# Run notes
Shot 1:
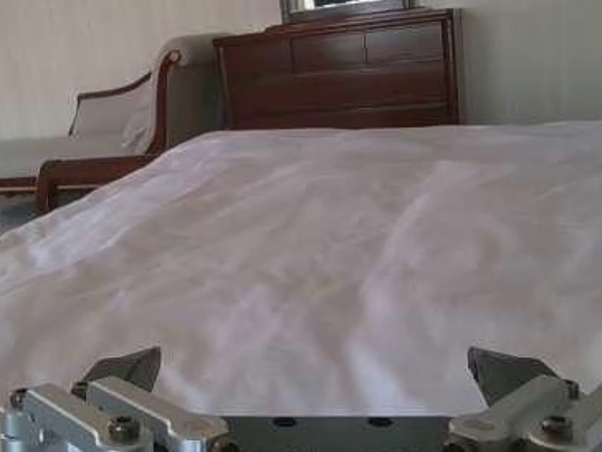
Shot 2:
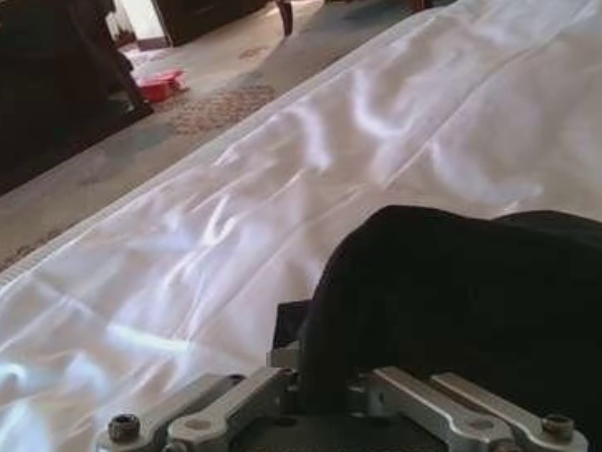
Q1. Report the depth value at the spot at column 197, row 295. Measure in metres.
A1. 0.48

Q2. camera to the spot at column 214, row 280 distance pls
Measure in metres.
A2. 0.49

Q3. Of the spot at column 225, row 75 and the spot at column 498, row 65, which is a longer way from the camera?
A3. spot at column 225, row 75

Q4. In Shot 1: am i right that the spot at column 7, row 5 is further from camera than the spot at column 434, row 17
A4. Yes.

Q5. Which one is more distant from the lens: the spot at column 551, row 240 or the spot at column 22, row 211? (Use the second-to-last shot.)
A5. spot at column 22, row 211

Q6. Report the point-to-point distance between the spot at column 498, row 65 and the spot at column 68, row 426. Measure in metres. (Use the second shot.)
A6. 0.52

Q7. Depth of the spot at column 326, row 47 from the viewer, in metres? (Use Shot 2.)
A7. 3.55

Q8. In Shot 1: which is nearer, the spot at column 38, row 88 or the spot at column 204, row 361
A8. spot at column 204, row 361

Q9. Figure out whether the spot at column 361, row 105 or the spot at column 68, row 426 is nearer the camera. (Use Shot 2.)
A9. spot at column 68, row 426

